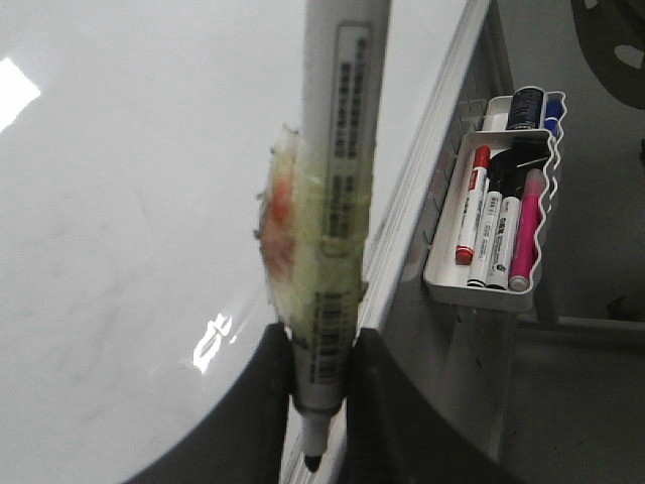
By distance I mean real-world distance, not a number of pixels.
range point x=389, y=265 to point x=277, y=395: 18 cm
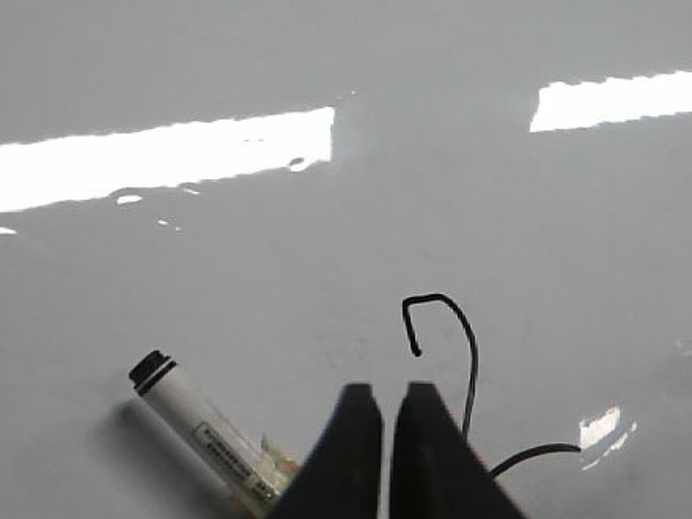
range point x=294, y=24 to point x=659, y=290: 24 cm
